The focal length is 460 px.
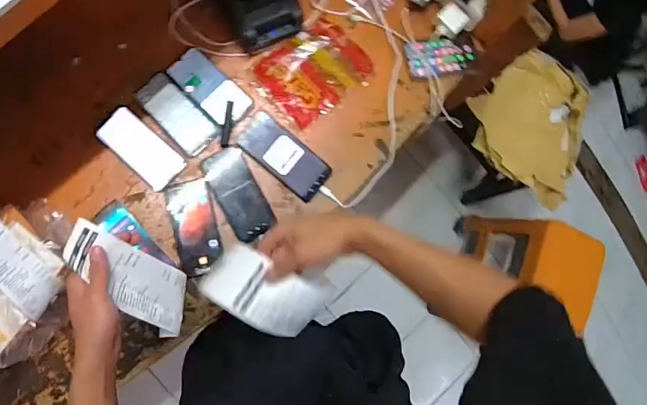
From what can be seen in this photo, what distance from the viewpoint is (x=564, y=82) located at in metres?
1.25

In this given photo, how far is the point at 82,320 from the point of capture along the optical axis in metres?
0.43

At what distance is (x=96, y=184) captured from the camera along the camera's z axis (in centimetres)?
73.5

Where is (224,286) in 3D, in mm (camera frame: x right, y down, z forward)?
(-119, 106, 561)

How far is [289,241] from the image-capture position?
1.863 feet

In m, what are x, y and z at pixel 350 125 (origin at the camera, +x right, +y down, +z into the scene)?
(0.049, -0.134, 0.822)

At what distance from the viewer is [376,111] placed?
83.5 cm

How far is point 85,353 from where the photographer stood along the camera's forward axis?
42.0 cm

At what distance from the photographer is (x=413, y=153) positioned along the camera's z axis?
5.411 ft

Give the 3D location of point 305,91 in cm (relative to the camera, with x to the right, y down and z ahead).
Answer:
(-2.9, -19.7, 81.6)

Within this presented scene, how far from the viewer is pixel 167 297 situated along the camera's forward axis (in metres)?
0.54

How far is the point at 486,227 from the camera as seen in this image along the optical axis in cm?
147.5
